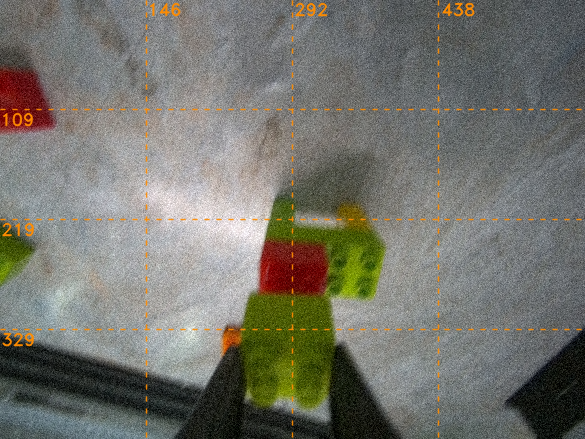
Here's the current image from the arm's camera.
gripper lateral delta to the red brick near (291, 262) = 0.3 centimeters to the right
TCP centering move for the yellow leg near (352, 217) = 4.4 centimeters to the right and 1.5 centimeters up
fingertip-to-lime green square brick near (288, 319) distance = 2.0 centimeters
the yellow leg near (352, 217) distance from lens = 16.2 centimeters
